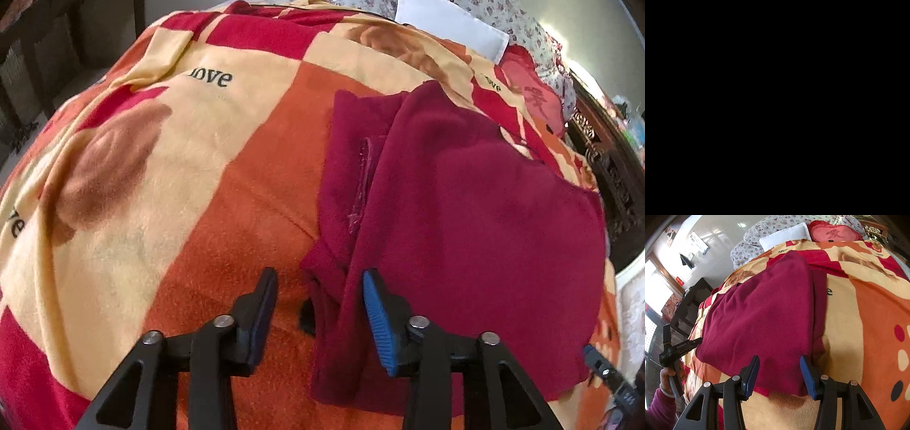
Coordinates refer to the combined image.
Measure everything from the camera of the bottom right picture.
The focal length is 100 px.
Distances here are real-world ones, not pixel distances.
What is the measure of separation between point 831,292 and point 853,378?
0.475 feet

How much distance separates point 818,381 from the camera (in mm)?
71

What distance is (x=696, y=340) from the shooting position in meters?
0.253

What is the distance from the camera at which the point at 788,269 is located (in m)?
0.169

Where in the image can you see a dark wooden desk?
(689, 309)

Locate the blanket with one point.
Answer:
[877, 320]

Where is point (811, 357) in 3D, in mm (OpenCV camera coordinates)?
(46, 35, 134)

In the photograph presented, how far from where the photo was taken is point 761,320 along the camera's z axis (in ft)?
0.560

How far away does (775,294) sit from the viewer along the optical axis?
175 mm

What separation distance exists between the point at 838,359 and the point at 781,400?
96 millimetres

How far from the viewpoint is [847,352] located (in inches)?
4.58

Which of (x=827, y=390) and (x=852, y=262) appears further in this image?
(x=852, y=262)

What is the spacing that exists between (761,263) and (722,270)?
1.279 m

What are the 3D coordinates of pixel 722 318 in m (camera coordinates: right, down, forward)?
(-0.155, -0.040, 0.250)

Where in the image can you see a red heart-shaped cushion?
(835, 232)

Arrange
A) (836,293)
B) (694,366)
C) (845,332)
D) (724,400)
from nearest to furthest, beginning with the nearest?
(724,400)
(845,332)
(836,293)
(694,366)

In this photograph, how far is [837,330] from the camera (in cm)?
13.5

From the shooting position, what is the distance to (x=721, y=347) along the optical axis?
0.188 meters

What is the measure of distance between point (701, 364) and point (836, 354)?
37.9 cm

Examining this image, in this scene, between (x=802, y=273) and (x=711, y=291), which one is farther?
(x=711, y=291)
